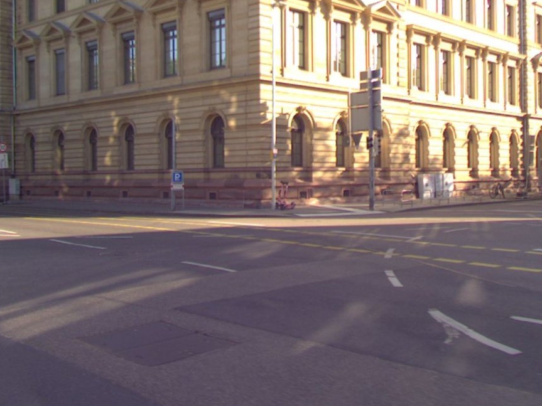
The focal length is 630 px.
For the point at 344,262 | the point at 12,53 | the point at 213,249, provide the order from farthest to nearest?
the point at 12,53 > the point at 213,249 > the point at 344,262

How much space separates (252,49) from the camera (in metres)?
27.7

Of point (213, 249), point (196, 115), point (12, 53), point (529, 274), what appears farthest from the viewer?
point (12, 53)

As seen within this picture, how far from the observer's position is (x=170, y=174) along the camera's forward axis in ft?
89.1

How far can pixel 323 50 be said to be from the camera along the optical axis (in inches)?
1201

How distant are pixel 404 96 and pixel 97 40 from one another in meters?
17.6

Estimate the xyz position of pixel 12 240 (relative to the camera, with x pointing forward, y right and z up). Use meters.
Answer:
(14.97, -5.99, -0.83)

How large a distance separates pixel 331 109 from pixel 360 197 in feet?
15.5

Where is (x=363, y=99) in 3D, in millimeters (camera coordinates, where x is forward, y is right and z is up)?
(28464, 4306, 4652)

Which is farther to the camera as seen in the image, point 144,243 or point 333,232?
point 333,232

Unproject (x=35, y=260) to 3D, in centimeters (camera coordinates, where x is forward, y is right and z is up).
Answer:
(1120, -409, -97)

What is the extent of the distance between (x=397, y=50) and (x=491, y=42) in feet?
39.8

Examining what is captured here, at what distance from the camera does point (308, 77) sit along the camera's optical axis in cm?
2957

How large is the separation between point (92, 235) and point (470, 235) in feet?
31.0

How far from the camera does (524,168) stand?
46.1 meters

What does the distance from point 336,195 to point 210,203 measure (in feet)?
20.4

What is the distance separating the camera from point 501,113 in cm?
4315

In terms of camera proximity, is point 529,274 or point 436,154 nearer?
point 529,274

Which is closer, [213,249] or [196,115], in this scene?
[213,249]

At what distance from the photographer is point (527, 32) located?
4585 centimetres

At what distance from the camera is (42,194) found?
3958 cm

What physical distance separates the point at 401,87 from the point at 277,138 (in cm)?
1039

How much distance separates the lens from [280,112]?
28376mm
